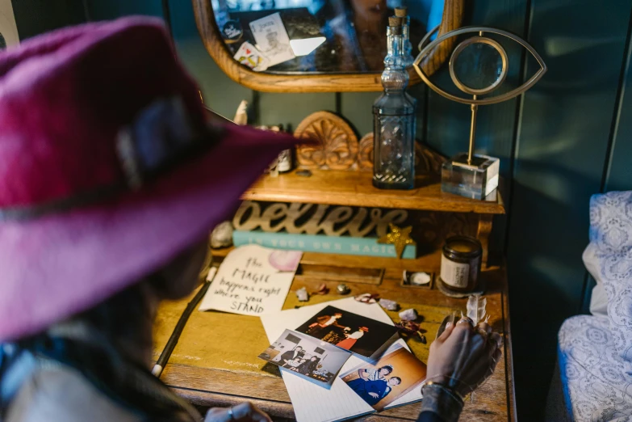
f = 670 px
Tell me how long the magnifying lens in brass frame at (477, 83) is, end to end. 26.6 centimetres.
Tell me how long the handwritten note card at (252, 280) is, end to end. Best guess, 19.1 centimetres.
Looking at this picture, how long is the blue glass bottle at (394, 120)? About 27.5 centimetres, I think.
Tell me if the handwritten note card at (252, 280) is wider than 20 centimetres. Nope.
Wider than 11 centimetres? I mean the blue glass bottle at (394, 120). Nope.
